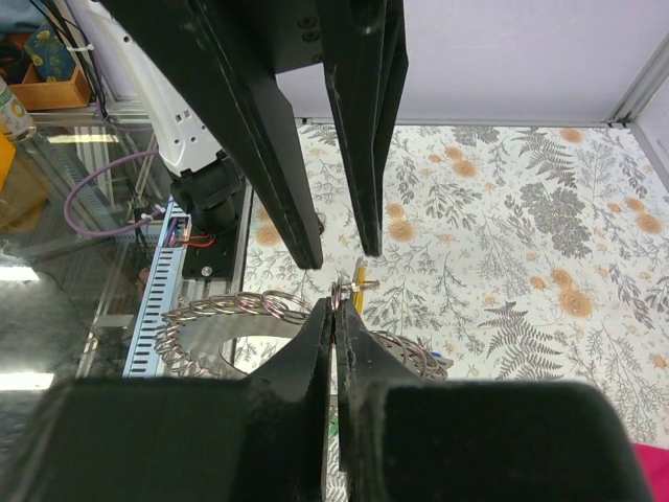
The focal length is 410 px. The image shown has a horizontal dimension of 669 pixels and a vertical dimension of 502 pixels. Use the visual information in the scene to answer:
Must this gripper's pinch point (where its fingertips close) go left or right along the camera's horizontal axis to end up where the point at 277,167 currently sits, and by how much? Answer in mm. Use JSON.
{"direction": "left", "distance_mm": 18}

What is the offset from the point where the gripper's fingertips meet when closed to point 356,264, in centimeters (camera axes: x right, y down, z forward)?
(2.6, -0.7, 41.5)

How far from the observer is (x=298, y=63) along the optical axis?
157 mm

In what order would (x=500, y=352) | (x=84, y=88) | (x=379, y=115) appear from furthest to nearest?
1. (x=84, y=88)
2. (x=500, y=352)
3. (x=379, y=115)

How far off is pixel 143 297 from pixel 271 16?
20.17 inches

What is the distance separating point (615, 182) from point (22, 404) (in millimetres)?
930

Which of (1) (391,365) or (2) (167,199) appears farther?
(2) (167,199)

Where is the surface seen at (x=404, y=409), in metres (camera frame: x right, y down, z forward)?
(0.005, 0.012, 0.033)

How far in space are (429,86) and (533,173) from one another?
254 millimetres

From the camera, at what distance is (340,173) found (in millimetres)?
693

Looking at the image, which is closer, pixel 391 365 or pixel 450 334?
pixel 391 365

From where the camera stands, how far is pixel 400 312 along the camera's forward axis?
1.823 feet

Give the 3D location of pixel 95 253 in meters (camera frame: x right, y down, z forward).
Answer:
(-0.355, -0.003, 0.595)

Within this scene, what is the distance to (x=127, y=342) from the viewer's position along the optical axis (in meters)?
0.524

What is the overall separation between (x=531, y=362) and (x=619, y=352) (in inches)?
4.79

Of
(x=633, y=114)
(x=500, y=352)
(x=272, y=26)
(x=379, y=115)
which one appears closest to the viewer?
(x=272, y=26)

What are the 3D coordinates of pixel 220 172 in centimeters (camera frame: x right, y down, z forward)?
(-14.7, -10.4, 51.0)

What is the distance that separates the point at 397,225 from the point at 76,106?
24.99 inches

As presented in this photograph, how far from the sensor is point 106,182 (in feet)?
2.187

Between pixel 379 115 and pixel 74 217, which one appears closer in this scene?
pixel 379 115

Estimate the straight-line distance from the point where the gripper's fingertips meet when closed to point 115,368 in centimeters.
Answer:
46.8

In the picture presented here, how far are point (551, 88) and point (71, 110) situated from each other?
910 millimetres

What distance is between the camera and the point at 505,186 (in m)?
0.686

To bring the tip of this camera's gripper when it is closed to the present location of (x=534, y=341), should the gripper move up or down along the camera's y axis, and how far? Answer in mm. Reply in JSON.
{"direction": "down", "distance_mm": 95}

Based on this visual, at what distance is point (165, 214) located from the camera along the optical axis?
0.636 metres

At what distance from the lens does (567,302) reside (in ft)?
1.871

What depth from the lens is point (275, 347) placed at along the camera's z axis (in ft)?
1.723
